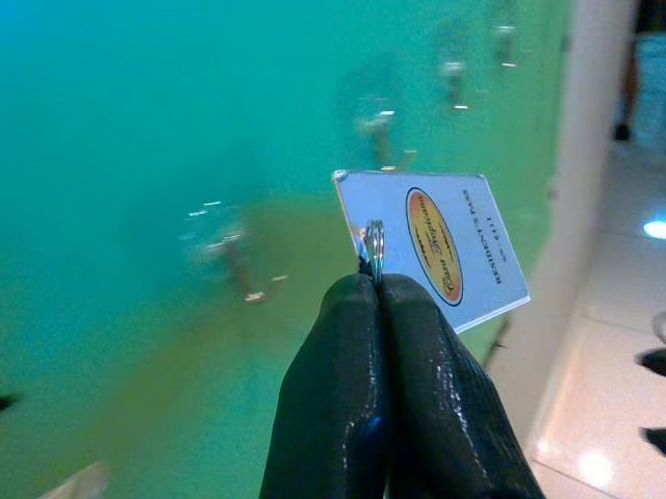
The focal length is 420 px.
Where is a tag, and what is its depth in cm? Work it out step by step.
Location: (447, 241)
Endpoints: (404, 173), (465, 329)
Apparent span = sqrt((465 - 404)^2 + (329 - 173)^2) = 168 px
Real span: about 5.5 cm
Depth = focal length * real span / apparent span = 420 * 5.5 / 168 = 13.8 cm
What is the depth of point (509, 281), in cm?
16.3
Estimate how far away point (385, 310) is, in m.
0.078
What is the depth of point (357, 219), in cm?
12.0
